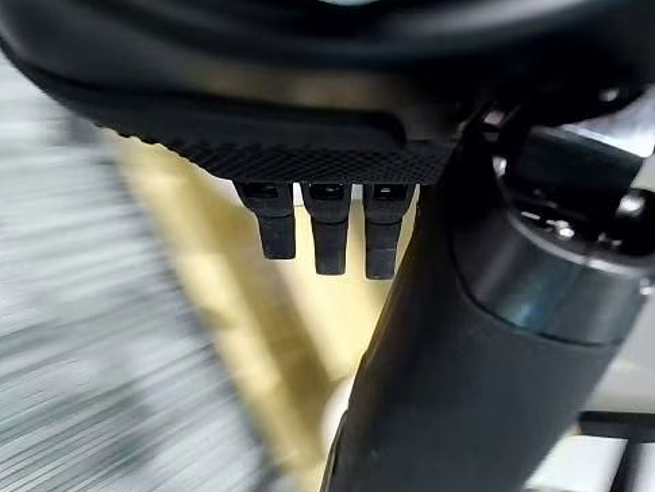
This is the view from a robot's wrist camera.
For the log: distance between the surface at 386,231 and the surface at 235,138 (cm)? Answer in JSON. Answer: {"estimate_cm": 8.0}
In this picture, how far from the camera is the surface at 501,14 (cm)? Answer in JSON. Answer: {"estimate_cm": 4.4}
Determine whether the surface at 489,444 is positioned at a distance of less than 4.8 cm from the camera. Answer in JSON. Answer: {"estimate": false}
Give me the depth of the surface at 235,138. I need it in cm. Answer in JSON. Answer: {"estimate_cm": 6.8}
how far the surface at 501,14 from the surface at 218,123
I need it in cm. Answer in JSON. Answer: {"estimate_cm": 4.2}
Please tell me the depth of the surface at 386,231 as seen from the camera. I need it in cm. Answer in JSON. Answer: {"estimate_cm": 13.9}
Determine whether the surface at 207,60 is located at a distance greater than 10 cm from the camera. Answer in JSON. Answer: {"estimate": false}
